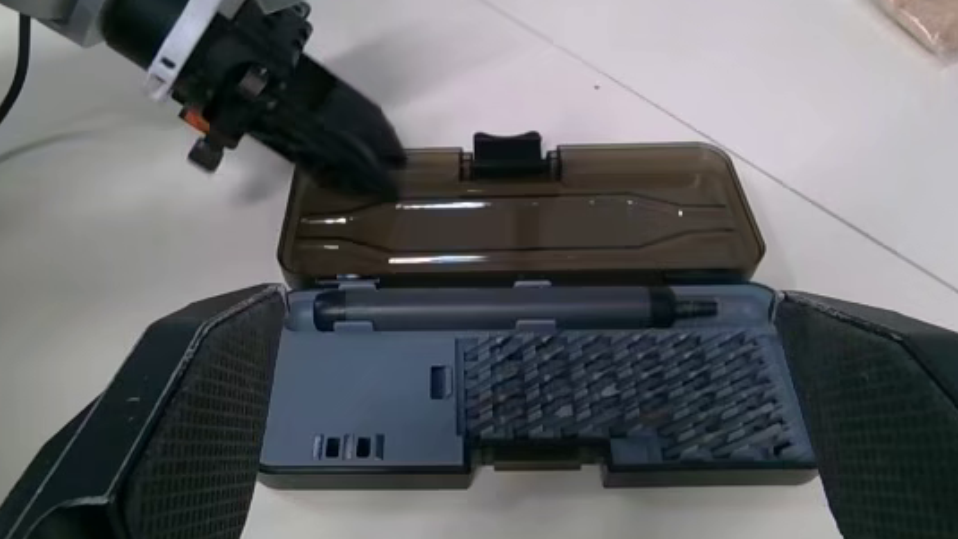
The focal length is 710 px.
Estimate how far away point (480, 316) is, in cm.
27.4
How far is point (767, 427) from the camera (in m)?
0.238
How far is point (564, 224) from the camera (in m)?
0.318
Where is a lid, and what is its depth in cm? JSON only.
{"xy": [500, 212], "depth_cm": 32.4}
